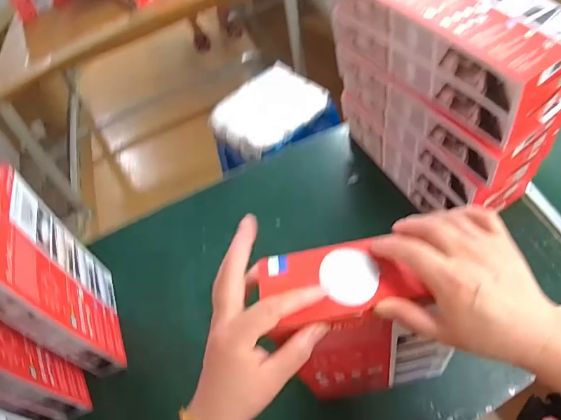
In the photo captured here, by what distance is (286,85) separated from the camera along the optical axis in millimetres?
1258

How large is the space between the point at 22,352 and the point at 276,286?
0.431 m

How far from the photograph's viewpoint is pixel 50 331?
504mm

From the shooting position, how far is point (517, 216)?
668 mm

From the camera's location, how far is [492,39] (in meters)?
0.397

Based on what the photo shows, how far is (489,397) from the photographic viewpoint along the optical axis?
51.8cm

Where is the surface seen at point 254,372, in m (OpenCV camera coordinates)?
(-0.023, 0.120, 0.306)

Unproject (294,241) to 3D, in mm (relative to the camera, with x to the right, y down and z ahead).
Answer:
(23, 54, 740)

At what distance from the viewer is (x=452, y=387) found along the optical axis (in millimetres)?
541

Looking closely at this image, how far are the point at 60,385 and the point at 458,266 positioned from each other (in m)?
0.591

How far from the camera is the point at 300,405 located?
2.006 ft

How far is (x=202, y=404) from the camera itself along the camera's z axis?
0.313m

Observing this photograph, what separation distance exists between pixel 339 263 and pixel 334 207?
0.415 meters

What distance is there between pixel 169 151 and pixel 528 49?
192.2cm

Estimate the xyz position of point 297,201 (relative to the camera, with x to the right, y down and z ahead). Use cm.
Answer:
(3.0, -1.6, 76.5)

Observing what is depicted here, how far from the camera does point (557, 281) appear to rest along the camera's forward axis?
0.586 m
